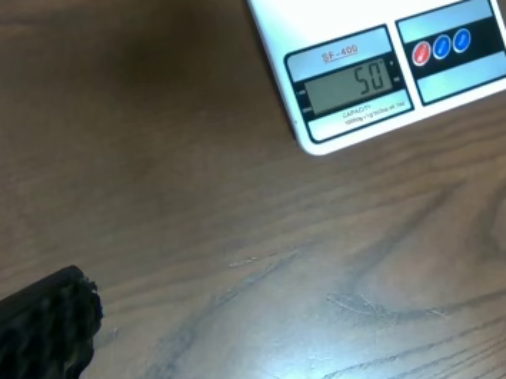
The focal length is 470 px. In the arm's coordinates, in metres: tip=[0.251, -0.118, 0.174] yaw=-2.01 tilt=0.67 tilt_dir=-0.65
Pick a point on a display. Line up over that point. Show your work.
Display: at (349, 83)
Spot straight below the gripper: (259, 254)
Offset right in the picture ≈ 0.049 m
Offset up in the picture ≈ 0.100 m
Picture right, in the arm's axes = (cos(yaw), sin(yaw)) = (cos(-2.01), sin(-2.01)) = (-0.425, -0.905)
Picture up, in the arm's axes = (-sin(yaw), cos(yaw)) = (0.905, -0.425)
Move = offset right × picture right + offset up × picture up = 0.049 × (-0.425, -0.905) + 0.100 × (0.905, -0.425) = (0.070, -0.087) m
New position = tip + move = (0.251, -0.118) + (0.070, -0.087) = (0.321, -0.205) m
Distance to move = √(0.070² + (-0.087)²) = 0.112 m
Lined up before moving (within 0.02 m)? 0.112 ≥ 0.02, so no
